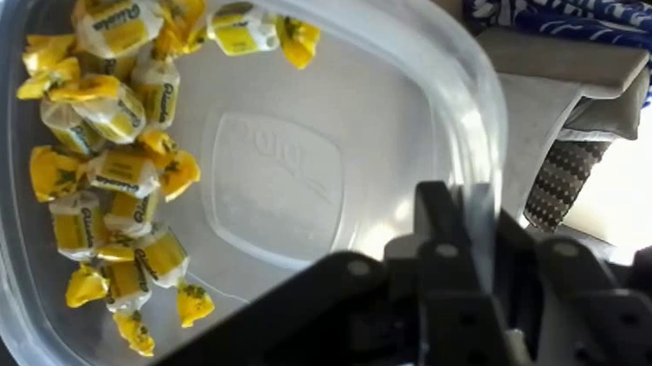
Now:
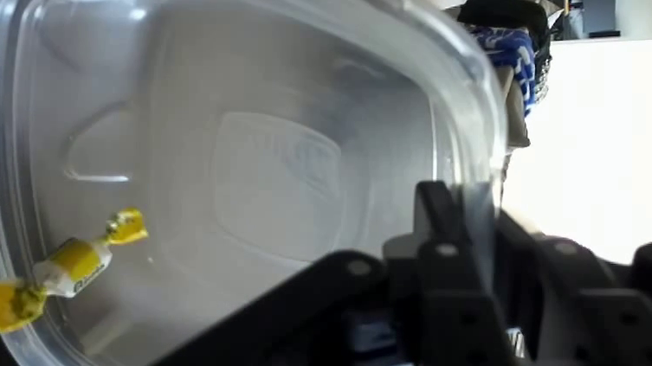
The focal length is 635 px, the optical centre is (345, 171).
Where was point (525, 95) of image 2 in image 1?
[651, 86]
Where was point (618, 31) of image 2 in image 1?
out of view
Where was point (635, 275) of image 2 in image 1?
on the gripper
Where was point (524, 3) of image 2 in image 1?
out of view
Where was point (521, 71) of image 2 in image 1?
out of view
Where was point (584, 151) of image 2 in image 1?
out of view
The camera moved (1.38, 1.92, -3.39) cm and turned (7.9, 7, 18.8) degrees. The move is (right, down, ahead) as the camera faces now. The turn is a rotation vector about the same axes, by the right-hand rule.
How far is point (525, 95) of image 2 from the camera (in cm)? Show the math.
Match in image 1: (651, 86)
Lens distortion: small
With the camera's turn undone = (651, 86) rotated by (-7.9, -7, -18.8) degrees = (531, 99)
Shift in x = 531 − 525 = 6 px, too small to triangulate
Depth ≈ 271.2 cm
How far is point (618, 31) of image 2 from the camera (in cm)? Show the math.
Match in image 1: out of view, so can't triangulate
Depth ≈ 475.7 cm
